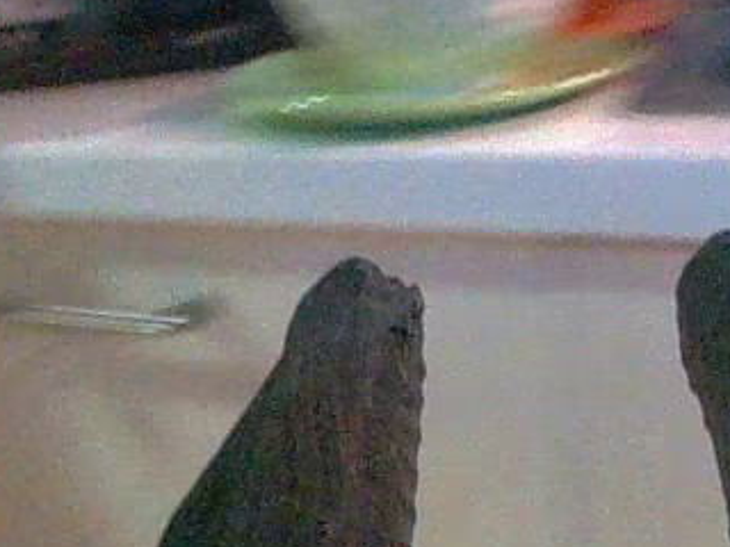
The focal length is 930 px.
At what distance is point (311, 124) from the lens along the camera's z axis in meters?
0.44

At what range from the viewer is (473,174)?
37.7 cm

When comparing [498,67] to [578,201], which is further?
[498,67]

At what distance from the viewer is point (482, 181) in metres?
0.38

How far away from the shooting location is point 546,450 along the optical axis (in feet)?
1.39

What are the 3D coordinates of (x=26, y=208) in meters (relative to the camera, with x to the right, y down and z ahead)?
(-0.174, -0.034, 0.503)

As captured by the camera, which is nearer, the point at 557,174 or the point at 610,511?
the point at 557,174

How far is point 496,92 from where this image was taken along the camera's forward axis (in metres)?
0.44

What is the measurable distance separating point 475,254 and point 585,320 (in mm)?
54

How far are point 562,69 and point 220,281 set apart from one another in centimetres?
20.9

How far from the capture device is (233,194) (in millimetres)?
436

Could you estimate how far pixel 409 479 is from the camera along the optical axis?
0.09m

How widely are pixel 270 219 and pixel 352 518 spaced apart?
368 millimetres

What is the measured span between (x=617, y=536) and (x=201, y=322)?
0.23 meters

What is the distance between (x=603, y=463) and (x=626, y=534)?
4.0 cm

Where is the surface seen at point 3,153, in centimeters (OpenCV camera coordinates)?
(-18.7, -6.3, 50.6)

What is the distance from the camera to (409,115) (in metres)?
0.41

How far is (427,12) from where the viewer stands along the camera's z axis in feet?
1.38

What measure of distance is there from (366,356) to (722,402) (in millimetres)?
35

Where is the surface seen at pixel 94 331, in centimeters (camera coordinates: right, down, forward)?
(-14.7, 3.1, 53.3)
